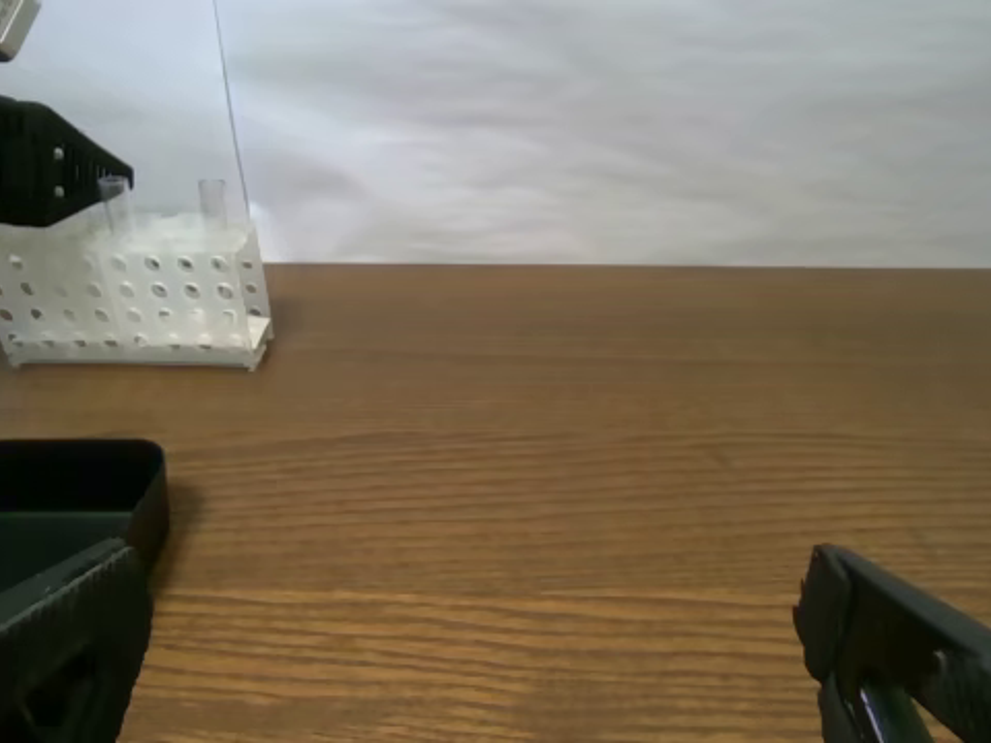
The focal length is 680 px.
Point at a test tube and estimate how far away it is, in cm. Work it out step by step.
Position in the image: (114, 186)
Edge pixels: (112, 177), (122, 238)
Span in pixels = sqrt((122 - 112)^2 + (238 - 177)^2) = 62 px
True span: about 4.1 cm
Distance = focal length * true span / span in pixels = 680 * 4.1 / 62 = 45.0 cm
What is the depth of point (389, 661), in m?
0.286
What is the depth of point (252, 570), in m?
0.326
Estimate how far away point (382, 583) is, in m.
0.321
